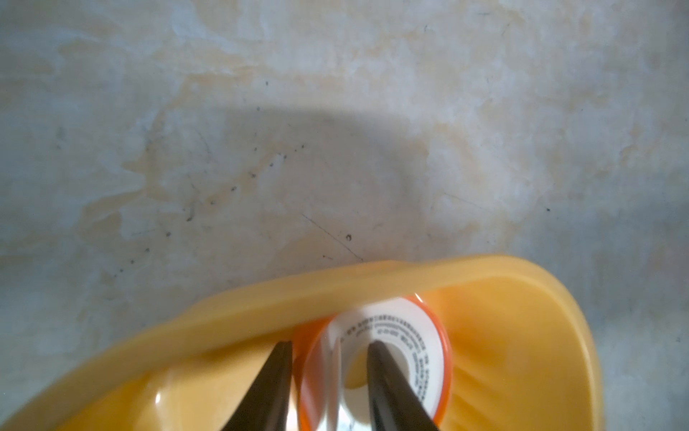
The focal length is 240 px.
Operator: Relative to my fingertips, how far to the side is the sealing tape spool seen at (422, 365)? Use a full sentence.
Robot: Lining my fingers up with the sealing tape spool takes a sideways move of 3.5 centimetres to the right.
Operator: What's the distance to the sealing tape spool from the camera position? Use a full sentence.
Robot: Measured from the camera, the sealing tape spool is 9.5 centimetres away.
